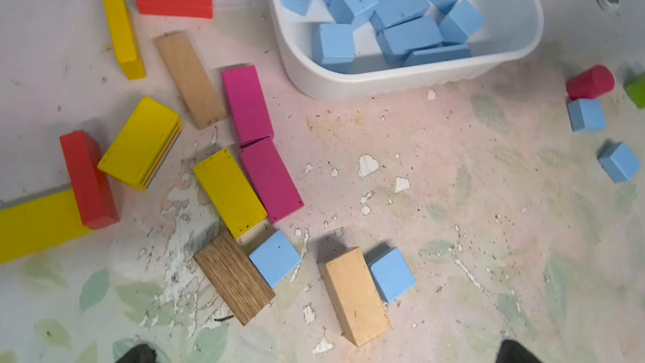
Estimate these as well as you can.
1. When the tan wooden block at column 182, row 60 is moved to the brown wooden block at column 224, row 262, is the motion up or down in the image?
down
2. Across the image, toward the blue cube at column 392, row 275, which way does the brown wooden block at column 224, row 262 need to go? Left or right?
right
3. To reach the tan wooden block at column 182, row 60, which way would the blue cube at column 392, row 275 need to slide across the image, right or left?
left
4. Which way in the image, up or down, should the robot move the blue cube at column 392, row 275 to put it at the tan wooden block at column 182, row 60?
up
